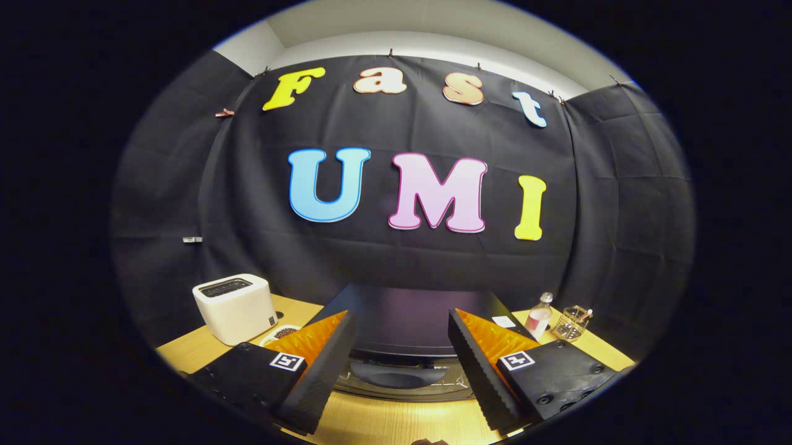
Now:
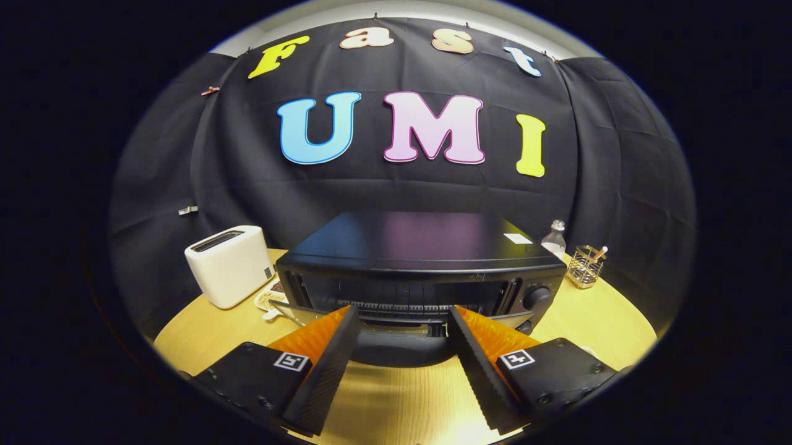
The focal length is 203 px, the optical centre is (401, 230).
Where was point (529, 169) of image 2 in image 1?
[527, 233]
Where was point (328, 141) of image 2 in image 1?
[336, 201]
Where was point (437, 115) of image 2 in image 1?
[442, 181]
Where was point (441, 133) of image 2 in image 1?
[445, 201]
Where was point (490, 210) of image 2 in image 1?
[484, 280]
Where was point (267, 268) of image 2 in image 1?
[271, 317]
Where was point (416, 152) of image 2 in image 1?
[420, 221]
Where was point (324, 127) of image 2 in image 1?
[333, 185]
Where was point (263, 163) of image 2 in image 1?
[271, 211]
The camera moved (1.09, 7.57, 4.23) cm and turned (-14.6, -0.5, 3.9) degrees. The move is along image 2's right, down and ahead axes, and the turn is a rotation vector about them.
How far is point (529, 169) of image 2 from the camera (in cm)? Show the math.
Match in image 1: (527, 233)
Lens distortion: too large to triangulate
Depth by eye ≈ 68.4 cm
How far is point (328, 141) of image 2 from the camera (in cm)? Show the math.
Match in image 1: (336, 201)
Lens distortion: too large to triangulate
Depth by eye ≈ 61.0 cm
